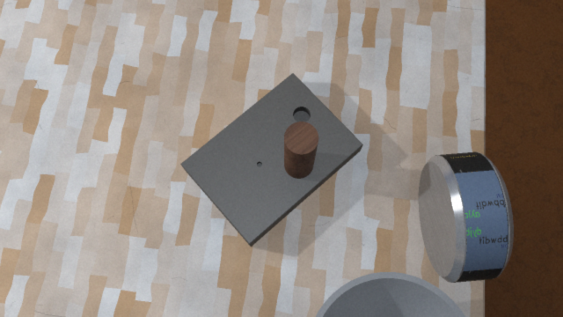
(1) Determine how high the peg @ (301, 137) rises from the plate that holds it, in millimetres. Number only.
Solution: 61
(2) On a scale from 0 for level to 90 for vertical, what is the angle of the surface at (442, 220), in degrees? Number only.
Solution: 90
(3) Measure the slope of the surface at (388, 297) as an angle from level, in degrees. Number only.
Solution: 43
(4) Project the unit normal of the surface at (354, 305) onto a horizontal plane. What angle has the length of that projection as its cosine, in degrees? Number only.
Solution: 47
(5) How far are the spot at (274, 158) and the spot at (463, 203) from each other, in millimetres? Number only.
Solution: 141
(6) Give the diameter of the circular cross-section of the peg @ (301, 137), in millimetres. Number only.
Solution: 22
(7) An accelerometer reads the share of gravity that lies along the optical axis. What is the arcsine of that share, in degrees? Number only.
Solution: 73
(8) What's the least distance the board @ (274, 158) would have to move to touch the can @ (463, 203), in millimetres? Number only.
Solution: 48
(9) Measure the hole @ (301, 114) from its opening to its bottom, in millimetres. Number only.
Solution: 9
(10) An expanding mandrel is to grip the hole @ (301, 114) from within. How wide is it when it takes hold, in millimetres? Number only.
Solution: 14
